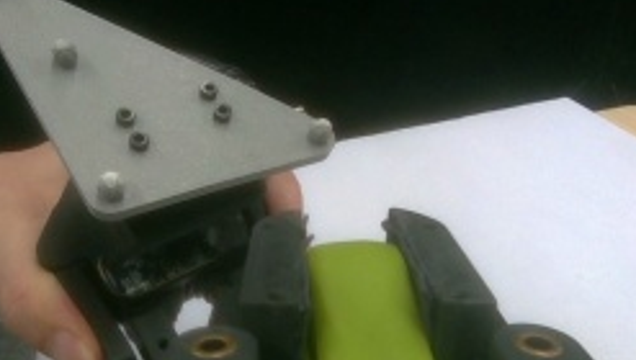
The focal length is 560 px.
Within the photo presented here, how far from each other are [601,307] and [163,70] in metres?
0.300

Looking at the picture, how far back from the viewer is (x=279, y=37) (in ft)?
3.179

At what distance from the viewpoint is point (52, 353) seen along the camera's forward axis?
0.150 m

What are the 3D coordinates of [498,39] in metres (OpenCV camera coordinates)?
(0.377, -0.293, 1.212)

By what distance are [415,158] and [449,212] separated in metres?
0.086

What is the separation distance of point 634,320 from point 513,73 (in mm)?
1035

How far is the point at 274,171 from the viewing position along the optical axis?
136 mm

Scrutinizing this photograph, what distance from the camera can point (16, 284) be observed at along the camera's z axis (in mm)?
153

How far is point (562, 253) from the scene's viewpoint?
376 millimetres

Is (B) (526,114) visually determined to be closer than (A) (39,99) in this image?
No

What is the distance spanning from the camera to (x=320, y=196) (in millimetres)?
451

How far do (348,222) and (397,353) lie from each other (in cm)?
33.8

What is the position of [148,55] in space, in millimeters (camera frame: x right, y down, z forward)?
(-41, -30, 137)

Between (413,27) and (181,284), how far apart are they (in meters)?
1.006

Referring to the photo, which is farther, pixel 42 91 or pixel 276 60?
pixel 276 60

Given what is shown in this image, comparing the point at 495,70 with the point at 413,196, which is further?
the point at 495,70

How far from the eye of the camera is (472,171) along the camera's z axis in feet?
1.547

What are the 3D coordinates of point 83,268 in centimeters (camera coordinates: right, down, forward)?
(-6.8, 2.6, 15.9)

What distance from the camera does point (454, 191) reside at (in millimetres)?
448

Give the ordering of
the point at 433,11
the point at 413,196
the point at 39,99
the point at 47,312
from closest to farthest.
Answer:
the point at 39,99 < the point at 47,312 < the point at 413,196 < the point at 433,11

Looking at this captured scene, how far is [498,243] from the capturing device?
388mm

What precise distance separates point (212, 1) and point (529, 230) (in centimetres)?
65.9

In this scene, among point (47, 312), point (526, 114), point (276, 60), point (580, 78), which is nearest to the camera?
point (47, 312)
